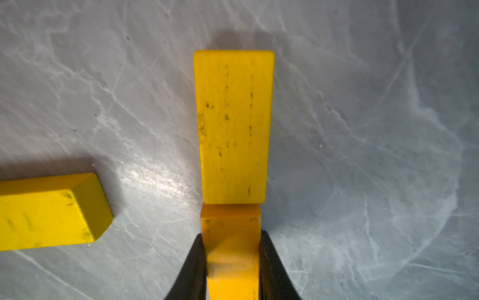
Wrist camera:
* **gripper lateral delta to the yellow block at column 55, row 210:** 3.2 in to the left
